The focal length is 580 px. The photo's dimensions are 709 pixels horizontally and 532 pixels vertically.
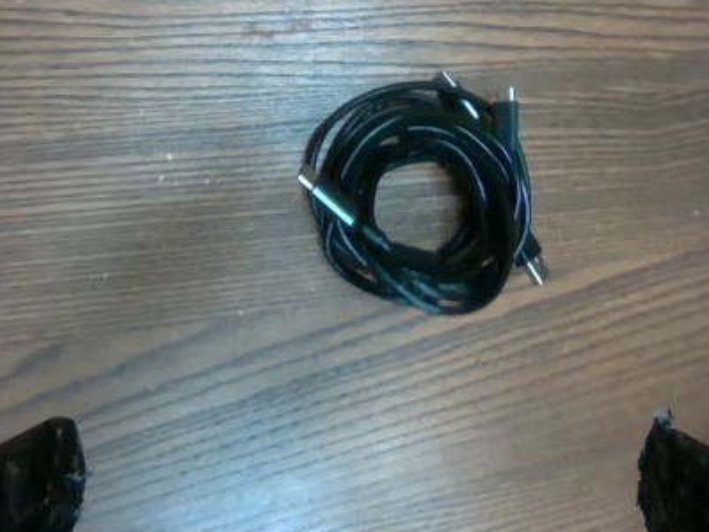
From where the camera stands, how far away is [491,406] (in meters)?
0.32

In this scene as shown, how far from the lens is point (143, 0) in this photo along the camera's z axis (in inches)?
9.95

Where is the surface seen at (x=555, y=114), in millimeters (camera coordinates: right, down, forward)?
(105, -79, 297)

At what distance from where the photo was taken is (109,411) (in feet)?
0.92

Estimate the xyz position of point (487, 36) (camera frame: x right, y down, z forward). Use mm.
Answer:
(67, -115, 284)

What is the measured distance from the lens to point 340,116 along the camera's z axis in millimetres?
258

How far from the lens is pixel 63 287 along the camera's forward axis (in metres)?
0.27

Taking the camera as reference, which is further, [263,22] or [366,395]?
[366,395]

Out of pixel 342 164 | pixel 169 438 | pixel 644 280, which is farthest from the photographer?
pixel 644 280

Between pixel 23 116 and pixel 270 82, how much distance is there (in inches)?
4.26

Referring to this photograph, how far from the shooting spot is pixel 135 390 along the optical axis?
0.28 m

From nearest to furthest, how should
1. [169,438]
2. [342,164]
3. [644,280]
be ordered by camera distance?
1. [342,164]
2. [169,438]
3. [644,280]

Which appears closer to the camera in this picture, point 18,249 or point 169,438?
point 18,249

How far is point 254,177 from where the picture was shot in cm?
27.4

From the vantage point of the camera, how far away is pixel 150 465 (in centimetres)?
28.8

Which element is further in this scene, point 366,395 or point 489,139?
point 366,395

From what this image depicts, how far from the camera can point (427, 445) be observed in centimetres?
31.5

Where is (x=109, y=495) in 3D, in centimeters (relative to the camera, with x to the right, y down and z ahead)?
(-12.0, 11.2, 28.7)

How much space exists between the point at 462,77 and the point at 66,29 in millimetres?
183

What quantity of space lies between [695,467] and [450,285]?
6.67 inches

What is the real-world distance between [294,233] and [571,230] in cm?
14.9

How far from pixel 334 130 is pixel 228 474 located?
0.18 meters

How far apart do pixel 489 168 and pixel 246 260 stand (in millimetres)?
123
